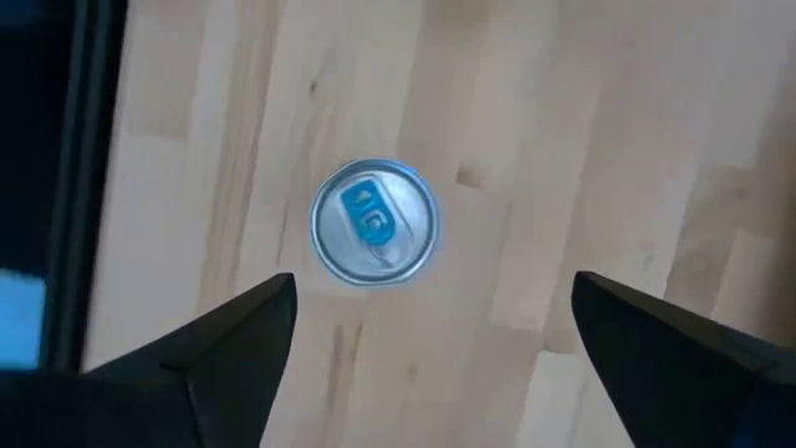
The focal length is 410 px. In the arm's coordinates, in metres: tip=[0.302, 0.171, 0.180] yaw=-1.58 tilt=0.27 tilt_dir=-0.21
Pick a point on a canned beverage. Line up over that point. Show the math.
Canned beverage: pixel (374, 213)
Spot straight below the gripper: (396, 226)
Gap right in the picture ≈ -0.015 m
Gap up in the picture ≈ 0.009 m
Picture right, in the arm's axes = (cos(yaw), sin(yaw)) = (cos(-1.58), sin(-1.58)) = (-0.009, -1.000)
Picture up, in the arm's axes = (-sin(yaw), cos(yaw)) = (1.000, -0.009)
Move = gap right * picture right + gap up * picture up = -0.015 * (-0.009, -1.000) + 0.009 * (1.000, -0.009) = (0.009, 0.015) m
Target = tip + move = (0.302, 0.171) + (0.009, 0.015) = (0.311, 0.186) m
Length of the move = sqrt(0.009^2 + 0.015^2) = 0.017 m
Lined up before the move (within 0.02 m)? 0.017 < 0.02, so yes
